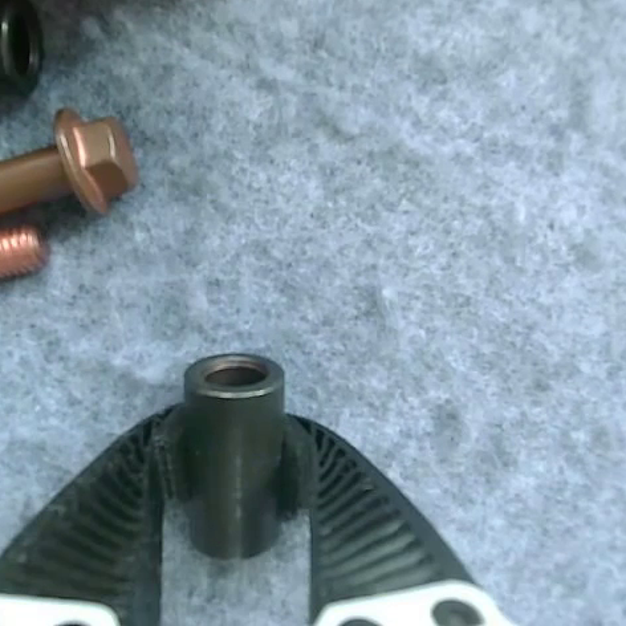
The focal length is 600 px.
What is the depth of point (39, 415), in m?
0.131
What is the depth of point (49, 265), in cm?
13.1
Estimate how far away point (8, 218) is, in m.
0.131
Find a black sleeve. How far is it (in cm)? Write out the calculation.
Position in the image: (232, 447)
Edges: (217, 559), (229, 355)
Span in the image = √((229 − 217)² + (559 − 355)²) = 204 px
Actual span ≈ 3.7 cm
Distance = focal length × actual span / span in the image = 600 × 3.7 / 204 = 10.9 cm
